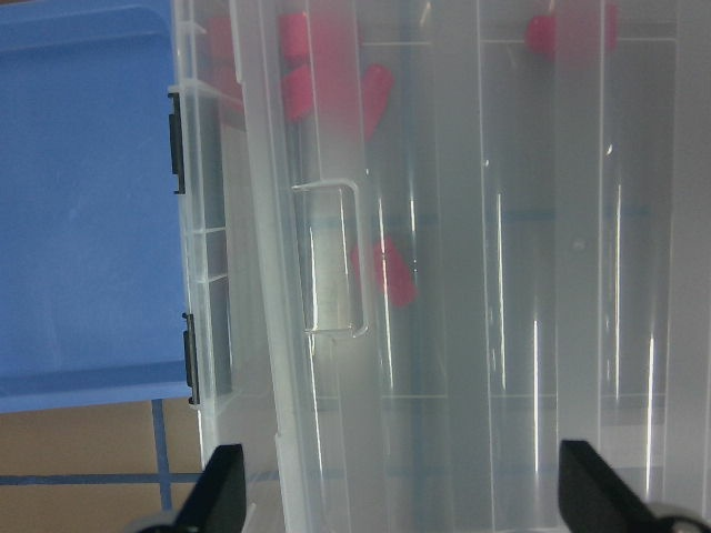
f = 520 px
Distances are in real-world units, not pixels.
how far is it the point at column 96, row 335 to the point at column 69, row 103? Approx. 20.4 centimeters
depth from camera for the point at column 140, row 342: Approx. 46.7 centimeters
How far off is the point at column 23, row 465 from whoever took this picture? Approx. 49.2 centimeters
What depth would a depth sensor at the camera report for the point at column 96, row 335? Approx. 46.7 centimeters
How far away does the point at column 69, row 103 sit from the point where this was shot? Approx. 43.6 centimeters
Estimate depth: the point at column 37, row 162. Approx. 44.5 centimeters
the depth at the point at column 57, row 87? Approx. 43.4 centimeters
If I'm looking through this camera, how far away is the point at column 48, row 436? Approx. 48.6 centimeters
